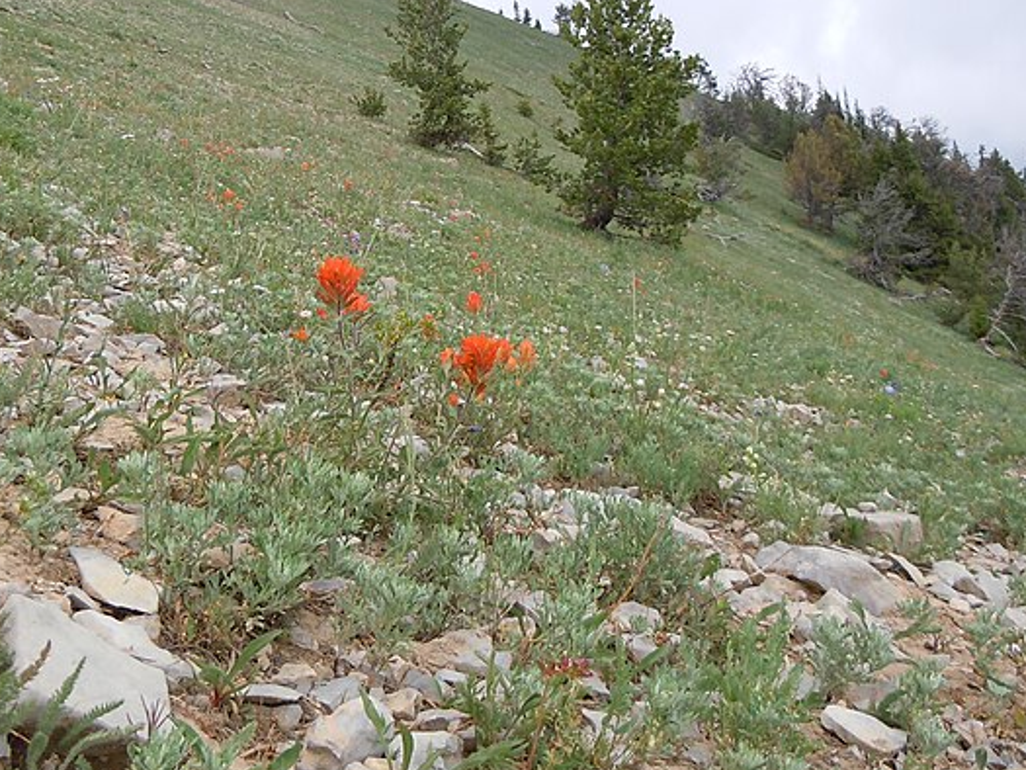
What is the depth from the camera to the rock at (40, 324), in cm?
512.5
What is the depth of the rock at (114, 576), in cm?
291.8
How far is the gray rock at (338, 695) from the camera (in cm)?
281.1
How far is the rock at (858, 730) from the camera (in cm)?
333.0
